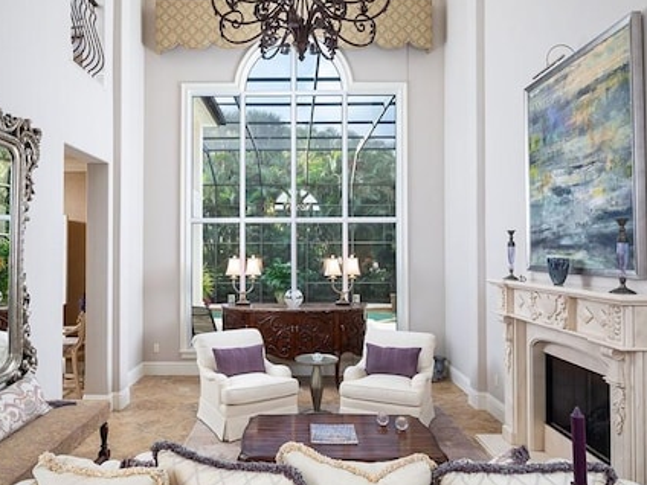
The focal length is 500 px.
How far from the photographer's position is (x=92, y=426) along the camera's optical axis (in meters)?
3.11

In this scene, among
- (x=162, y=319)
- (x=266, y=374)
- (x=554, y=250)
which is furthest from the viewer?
(x=162, y=319)

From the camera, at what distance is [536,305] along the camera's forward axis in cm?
374

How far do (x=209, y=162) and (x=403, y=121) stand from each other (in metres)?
2.52

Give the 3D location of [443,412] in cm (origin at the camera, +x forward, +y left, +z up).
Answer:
(492, -117, -167)

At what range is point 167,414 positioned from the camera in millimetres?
4706

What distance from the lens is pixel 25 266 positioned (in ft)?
10.9

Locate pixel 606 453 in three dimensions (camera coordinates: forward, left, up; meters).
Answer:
(3.21, -1.78, -1.34)

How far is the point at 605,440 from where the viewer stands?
10.6 feet

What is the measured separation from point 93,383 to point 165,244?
204cm

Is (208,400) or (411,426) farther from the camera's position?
(208,400)

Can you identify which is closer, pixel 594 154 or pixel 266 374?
pixel 594 154

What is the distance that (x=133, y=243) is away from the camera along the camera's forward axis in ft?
18.9

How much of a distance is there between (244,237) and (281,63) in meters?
2.29

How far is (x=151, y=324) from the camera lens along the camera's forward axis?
620 centimetres

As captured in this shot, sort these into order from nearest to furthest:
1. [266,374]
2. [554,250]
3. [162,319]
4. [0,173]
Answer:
[0,173]
[554,250]
[266,374]
[162,319]

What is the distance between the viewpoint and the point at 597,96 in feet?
10.6

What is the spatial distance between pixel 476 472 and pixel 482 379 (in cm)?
373

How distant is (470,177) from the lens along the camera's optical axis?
17.4ft

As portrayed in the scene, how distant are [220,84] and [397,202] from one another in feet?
8.85

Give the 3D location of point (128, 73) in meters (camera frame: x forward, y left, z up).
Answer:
(5.50, 2.14, 1.84)

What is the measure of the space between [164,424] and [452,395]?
3033 mm

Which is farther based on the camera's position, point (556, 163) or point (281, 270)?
point (281, 270)
